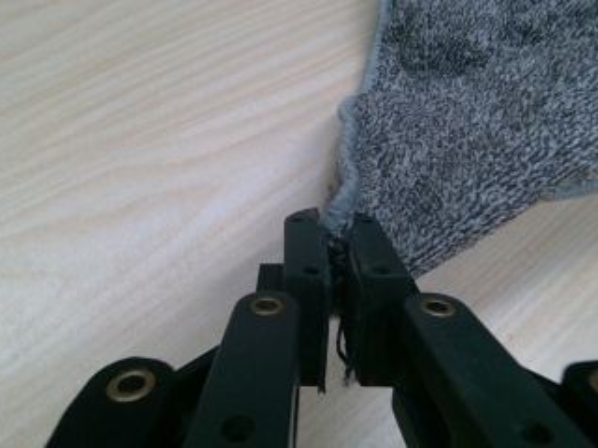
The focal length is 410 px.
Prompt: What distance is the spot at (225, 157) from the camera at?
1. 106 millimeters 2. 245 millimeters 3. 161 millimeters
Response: 3

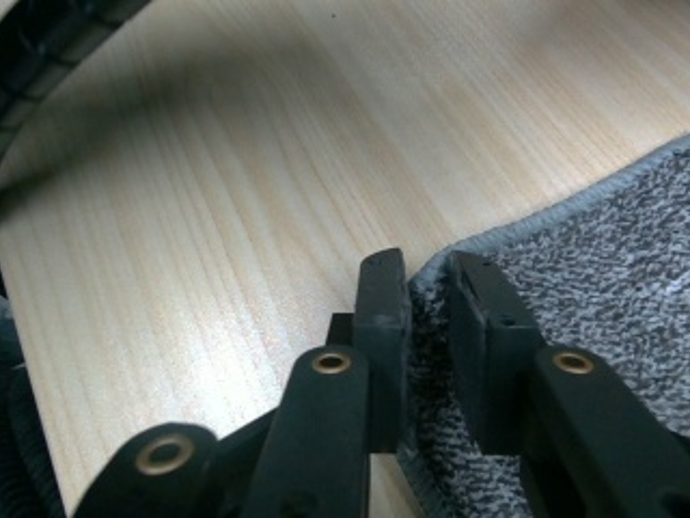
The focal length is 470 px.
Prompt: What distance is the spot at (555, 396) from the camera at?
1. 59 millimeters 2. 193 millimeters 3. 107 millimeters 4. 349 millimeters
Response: 1

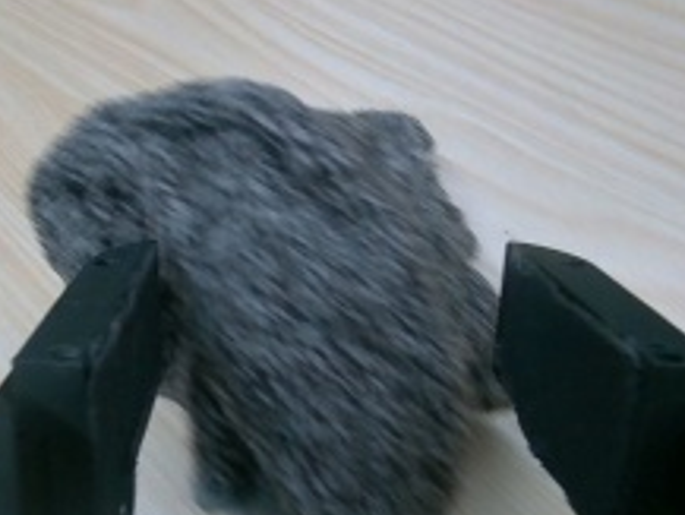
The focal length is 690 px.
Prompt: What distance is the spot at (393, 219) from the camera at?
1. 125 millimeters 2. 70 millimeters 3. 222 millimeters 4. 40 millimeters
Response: 1

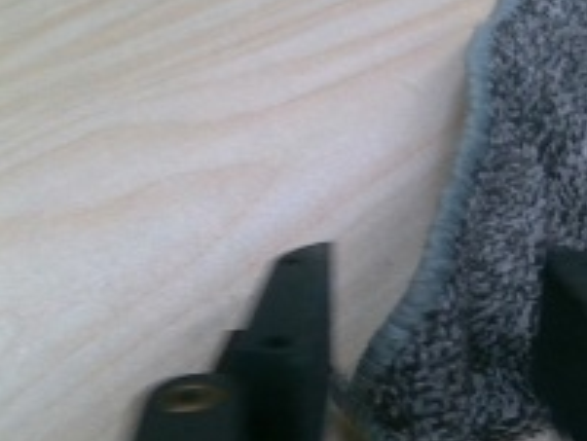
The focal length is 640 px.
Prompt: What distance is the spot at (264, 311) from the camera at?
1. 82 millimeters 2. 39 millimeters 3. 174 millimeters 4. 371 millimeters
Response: 1

